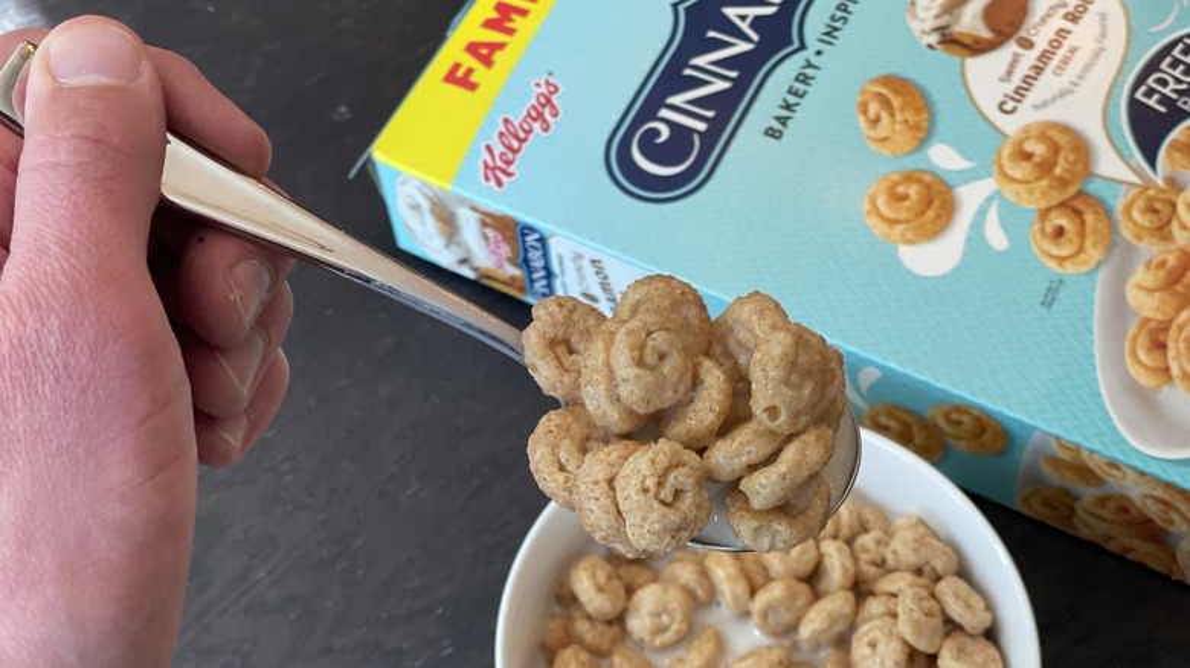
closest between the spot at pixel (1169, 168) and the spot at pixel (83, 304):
The spot at pixel (83, 304).
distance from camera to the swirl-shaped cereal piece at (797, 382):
32.4cm.
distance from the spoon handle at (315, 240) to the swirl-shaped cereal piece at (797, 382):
9.8cm.
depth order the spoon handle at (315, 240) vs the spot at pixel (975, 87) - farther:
The spot at pixel (975, 87).
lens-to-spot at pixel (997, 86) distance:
44.9cm.
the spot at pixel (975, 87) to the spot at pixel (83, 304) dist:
22.9cm.
